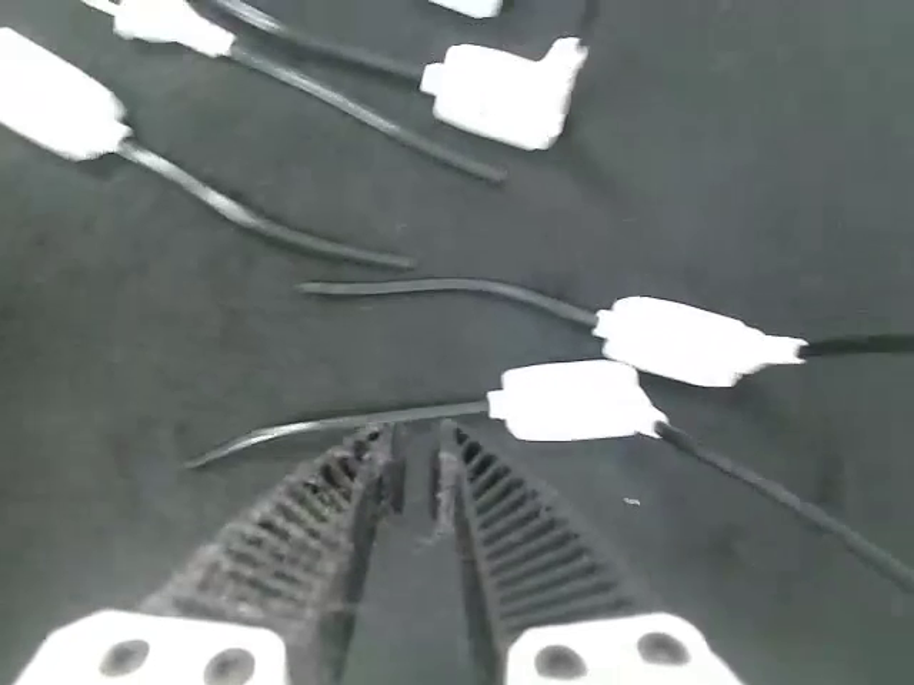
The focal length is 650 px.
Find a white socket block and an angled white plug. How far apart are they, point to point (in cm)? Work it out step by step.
White socket block: pixel (57, 100), depth ≈ 26.2 cm
Angled white plug: pixel (503, 94), depth ≈ 27.3 cm
Gap across the image ≈ 18.1 cm
Depth gap = 27.3 - 26.2 = 1.1 cm
Straight-line distance = √(gap across the image² + depth gap²) = √(18.1² + 1.1²) = 18.1 cm
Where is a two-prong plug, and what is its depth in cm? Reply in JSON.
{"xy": [164, 23], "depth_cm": 26.7}
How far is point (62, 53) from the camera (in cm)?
26.5
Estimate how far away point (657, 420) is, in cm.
28.2
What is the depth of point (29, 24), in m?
0.264
